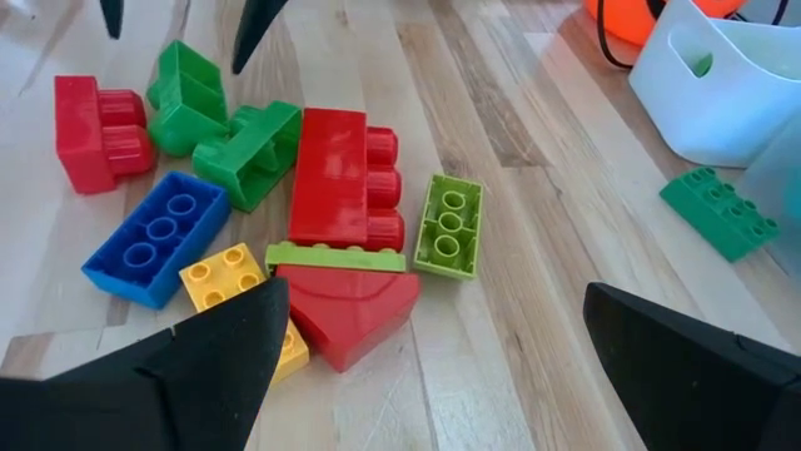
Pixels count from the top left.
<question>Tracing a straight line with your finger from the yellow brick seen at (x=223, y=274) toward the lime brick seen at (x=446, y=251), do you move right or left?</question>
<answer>Right</answer>
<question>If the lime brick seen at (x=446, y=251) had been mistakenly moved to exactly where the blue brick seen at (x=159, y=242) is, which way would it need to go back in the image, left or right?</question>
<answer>Right</answer>
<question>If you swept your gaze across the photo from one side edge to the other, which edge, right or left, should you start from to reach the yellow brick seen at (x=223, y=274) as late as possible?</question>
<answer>Right</answer>
